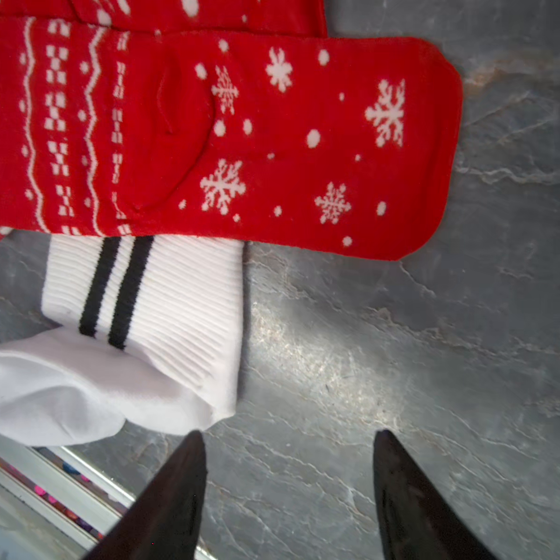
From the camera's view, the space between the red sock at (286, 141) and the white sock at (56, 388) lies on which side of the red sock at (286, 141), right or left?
left
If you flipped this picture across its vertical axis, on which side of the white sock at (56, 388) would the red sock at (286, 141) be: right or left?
left
